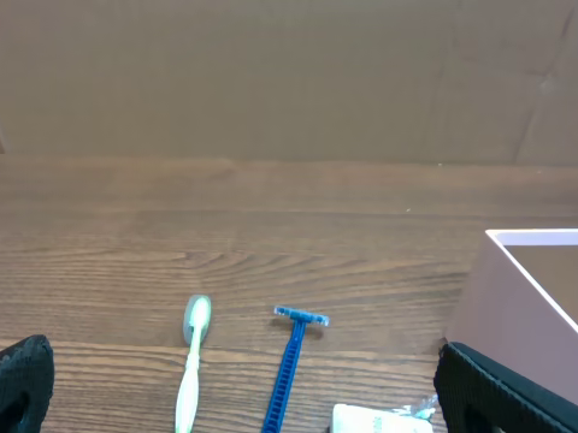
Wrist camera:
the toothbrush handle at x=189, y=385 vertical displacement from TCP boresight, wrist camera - down: 0.141 m
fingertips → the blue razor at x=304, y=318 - 0.223 m
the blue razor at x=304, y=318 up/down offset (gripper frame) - down: 0.135 m
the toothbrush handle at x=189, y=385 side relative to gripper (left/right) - left
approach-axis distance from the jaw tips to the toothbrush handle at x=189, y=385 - 0.112 m
